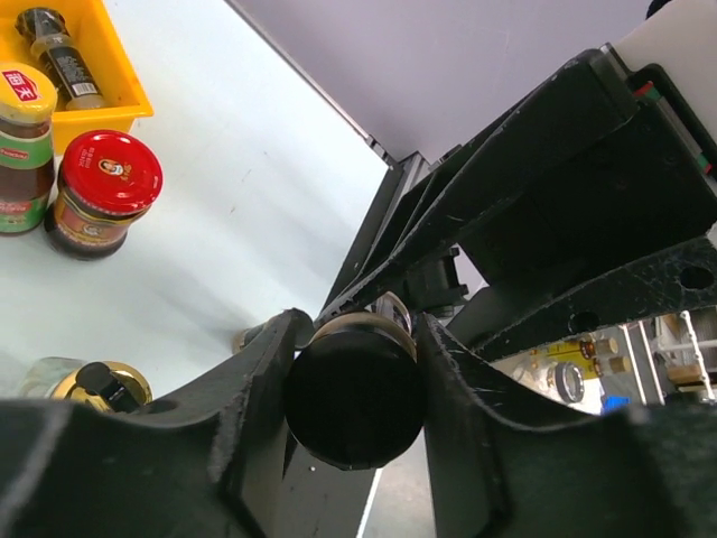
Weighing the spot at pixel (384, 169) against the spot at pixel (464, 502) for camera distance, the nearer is the spot at pixel (464, 502).
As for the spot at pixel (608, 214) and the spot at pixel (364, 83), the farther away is the spot at pixel (364, 83).
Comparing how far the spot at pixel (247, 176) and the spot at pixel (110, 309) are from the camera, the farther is the spot at pixel (247, 176).
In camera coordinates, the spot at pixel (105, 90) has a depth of 0.438 meters.
